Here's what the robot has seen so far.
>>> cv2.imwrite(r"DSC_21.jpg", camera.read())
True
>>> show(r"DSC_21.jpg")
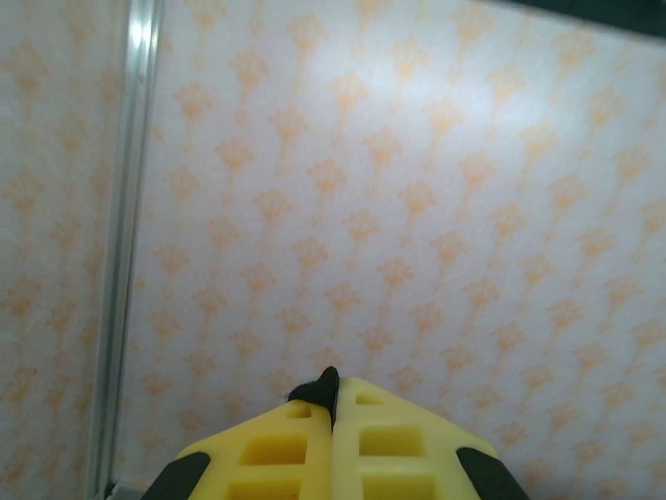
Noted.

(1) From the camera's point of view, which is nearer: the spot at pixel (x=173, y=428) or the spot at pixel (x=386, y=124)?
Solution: the spot at pixel (x=386, y=124)
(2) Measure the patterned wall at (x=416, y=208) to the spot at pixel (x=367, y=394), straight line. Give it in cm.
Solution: 56.8 cm
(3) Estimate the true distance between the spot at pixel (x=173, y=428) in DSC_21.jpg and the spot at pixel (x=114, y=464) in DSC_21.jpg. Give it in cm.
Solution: 14.8 cm
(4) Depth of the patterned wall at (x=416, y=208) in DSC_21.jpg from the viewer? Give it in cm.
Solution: 62.7 cm
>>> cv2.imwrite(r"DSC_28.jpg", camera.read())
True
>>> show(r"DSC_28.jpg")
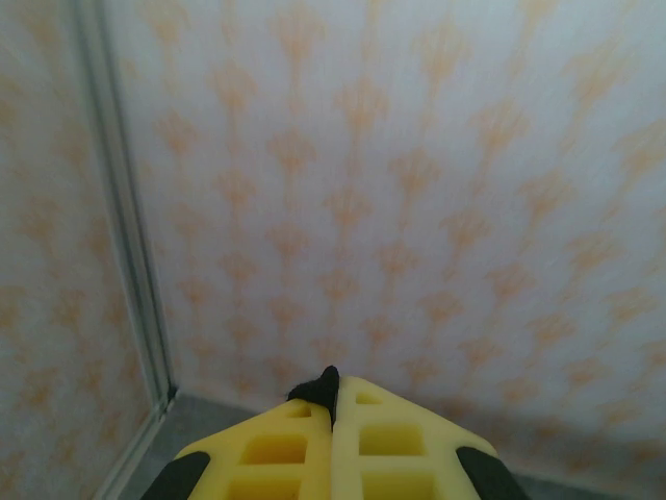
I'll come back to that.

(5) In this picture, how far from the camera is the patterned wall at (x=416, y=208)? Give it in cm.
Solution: 48.0 cm
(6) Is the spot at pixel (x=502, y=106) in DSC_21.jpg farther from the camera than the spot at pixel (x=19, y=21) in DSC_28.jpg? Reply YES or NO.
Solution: YES
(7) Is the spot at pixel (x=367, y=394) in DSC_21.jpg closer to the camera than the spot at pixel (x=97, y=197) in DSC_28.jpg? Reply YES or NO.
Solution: YES
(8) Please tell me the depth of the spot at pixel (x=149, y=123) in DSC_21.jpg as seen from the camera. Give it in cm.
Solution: 59.2 cm
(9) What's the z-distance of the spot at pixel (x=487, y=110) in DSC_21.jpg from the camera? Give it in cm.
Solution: 58.2 cm
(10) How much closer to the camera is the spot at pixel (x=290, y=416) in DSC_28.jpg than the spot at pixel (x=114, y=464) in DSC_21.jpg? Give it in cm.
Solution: 70.2 cm
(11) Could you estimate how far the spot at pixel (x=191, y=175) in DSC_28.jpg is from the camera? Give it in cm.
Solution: 51.1 cm
